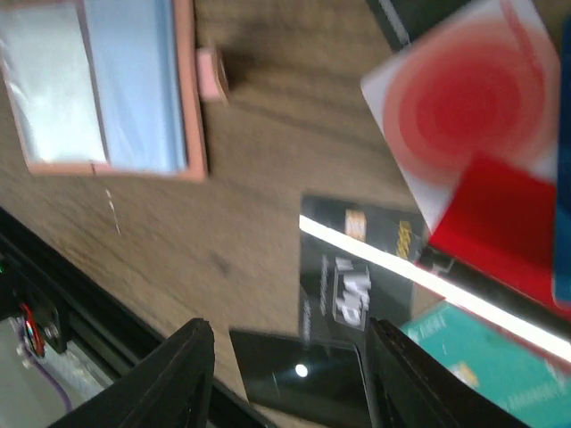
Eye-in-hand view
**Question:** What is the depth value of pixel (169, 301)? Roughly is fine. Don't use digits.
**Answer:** Twenty-four centimetres

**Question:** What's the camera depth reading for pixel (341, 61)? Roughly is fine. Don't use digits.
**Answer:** Thirteen centimetres

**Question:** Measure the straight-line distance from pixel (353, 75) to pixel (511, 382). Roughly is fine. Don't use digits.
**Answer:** Thirteen centimetres

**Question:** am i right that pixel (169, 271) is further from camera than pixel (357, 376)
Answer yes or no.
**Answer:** Yes

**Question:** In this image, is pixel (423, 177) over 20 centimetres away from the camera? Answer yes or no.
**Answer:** No

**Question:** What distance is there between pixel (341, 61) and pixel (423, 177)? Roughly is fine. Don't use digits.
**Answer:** Five centimetres

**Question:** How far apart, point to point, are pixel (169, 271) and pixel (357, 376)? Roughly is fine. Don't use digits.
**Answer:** Thirteen centimetres

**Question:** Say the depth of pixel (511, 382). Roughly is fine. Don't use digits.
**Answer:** Thirteen centimetres

